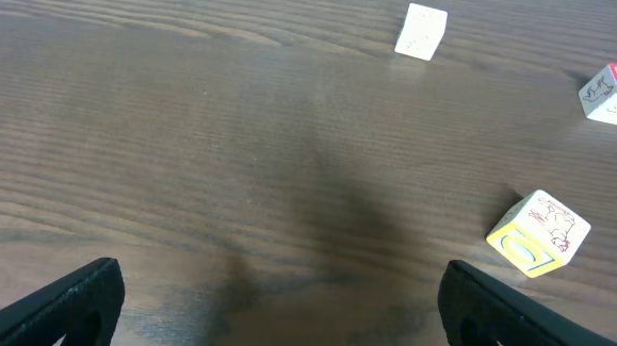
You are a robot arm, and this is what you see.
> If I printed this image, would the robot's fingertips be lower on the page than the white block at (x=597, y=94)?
Yes.
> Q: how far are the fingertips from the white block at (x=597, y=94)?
It's 29.7cm.
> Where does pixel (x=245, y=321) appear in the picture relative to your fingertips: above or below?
In the picture, pixel (x=245, y=321) is below the fingertips.
